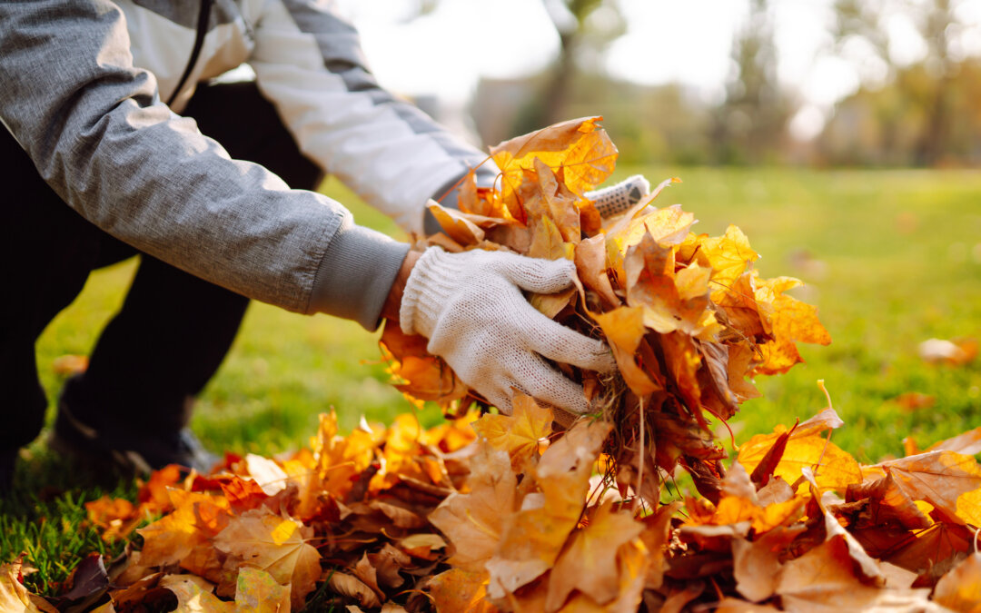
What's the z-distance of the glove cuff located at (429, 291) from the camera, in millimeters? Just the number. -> 806
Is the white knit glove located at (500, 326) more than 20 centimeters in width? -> No.
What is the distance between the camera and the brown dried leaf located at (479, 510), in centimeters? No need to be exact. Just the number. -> 72
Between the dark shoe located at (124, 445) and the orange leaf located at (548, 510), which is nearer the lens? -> orange leaf
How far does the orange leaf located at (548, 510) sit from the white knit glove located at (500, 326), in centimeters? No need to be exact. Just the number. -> 18
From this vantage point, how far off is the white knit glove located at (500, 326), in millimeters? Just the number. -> 766
